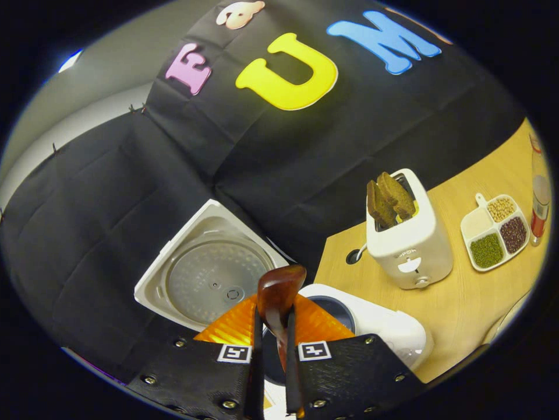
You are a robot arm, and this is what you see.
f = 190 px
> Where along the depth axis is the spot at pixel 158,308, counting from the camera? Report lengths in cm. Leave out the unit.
20.8
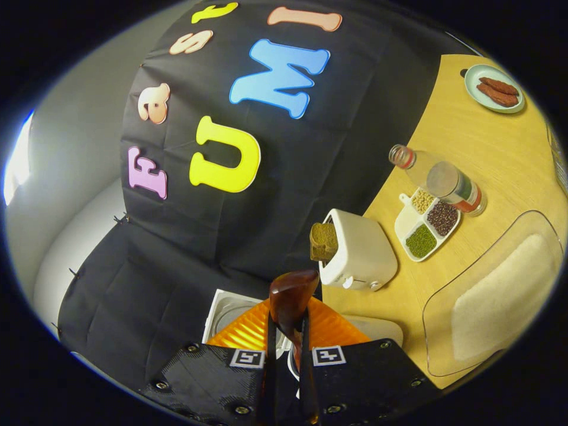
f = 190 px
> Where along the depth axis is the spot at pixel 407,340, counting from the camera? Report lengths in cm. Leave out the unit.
25.1
